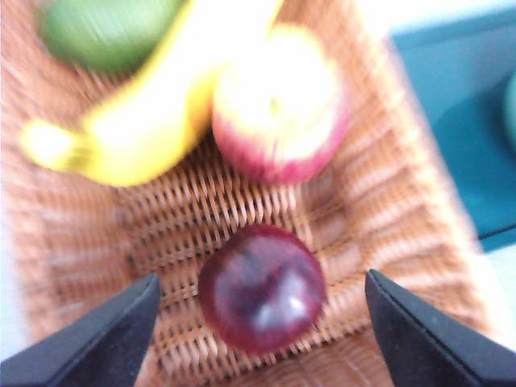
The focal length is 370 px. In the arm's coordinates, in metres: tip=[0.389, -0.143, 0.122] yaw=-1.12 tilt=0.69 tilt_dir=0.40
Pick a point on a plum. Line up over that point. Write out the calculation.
Plum: pixel (262, 289)
Going straight down, the gripper lands at: (263, 289)
Gap right in the picture ≈ 0.000 m
Gap up in the picture ≈ 0.000 m
Picture right, in the arm's axes = (cos(yaw), sin(yaw)) = (cos(-1.12), sin(-1.12)) = (0.436, -0.900)
Picture up, in the arm's axes = (-sin(yaw), cos(yaw)) = (0.900, 0.436)
Move = gap right * picture right + gap up * picture up = 0.000 * (0.436, -0.900) + 0.000 * (0.900, 0.436) = (0.000, 0.000) m
Goal = tip + move = (0.389, -0.143) + (0.000, 0.000) = (0.389, -0.143) m
Distance to move = sqrt(0.000^2 + 0.000^2) = 0.000 m
Lined up to begin with (within 0.02 m)? 0.000 < 0.02, so yes
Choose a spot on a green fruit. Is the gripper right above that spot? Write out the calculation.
Green fruit: pixel (106, 27)
Going straight down, the gripper lands at: (263, 289)
Gap right in the picture ≈ -0.082 m
Gap up in the picture ≈ 0.133 m
Picture right, in the arm's axes = (cos(yaw), sin(yaw)) = (cos(-1.12), sin(-1.12)) = (0.436, -0.900)
Picture up, in the arm's axes = (-sin(yaw), cos(yaw)) = (0.900, 0.436)
Move = gap right * picture right + gap up * picture up = -0.082 * (0.436, -0.900) + 0.133 * (0.900, 0.436) = (0.084, 0.132) m
Goal = tip + move = (0.389, -0.143) + (0.084, 0.132) = (0.473, -0.011) m
Distance to move = sqrt(0.084^2 + 0.132^2) = 0.156 m
Lined up (within 0.02 m)? 0.156 >= 0.02, so no
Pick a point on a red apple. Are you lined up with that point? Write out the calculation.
Red apple: pixel (278, 106)
Going straight down, the gripper lands at: (263, 289)
Gap right in the picture ≈ 0.007 m
Gap up in the picture ≈ 0.081 m
Picture right, in the arm's axes = (cos(yaw), sin(yaw)) = (cos(-1.12), sin(-1.12)) = (0.436, -0.900)
Picture up, in the arm's axes = (-sin(yaw), cos(yaw)) = (0.900, 0.436)
Move = gap right * picture right + gap up * picture up = 0.007 * (0.436, -0.900) + 0.081 * (0.900, 0.436) = (0.076, 0.029) m
Goal = tip + move = (0.389, -0.143) + (0.076, 0.029) = (0.465, -0.114) m
Distance to move = sqrt(0.076^2 + 0.029^2) = 0.081 m
Lined up (within 0.02 m)? 0.081 >= 0.02, so no
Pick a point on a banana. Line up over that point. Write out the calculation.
Banana: pixel (138, 121)
Going straight down, the gripper lands at: (263, 289)
Gap right in the picture ≈ -0.060 m
Gap up in the picture ≈ 0.077 m
Picture right, in the arm's axes = (cos(yaw), sin(yaw)) = (cos(-1.12), sin(-1.12)) = (0.436, -0.900)
Picture up, in the arm's axes = (-sin(yaw), cos(yaw)) = (0.900, 0.436)
Move = gap right * picture right + gap up * picture up = -0.060 * (0.436, -0.900) + 0.077 * (0.900, 0.436) = (0.043, 0.088) m
Goal = tip + move = (0.389, -0.143) + (0.043, 0.088) = (0.432, -0.055) m
Distance to move = sqrt(0.043^2 + 0.088^2) = 0.098 m
Lined up to begin with (within 0.02 m)? 0.098 >= 0.02, so no
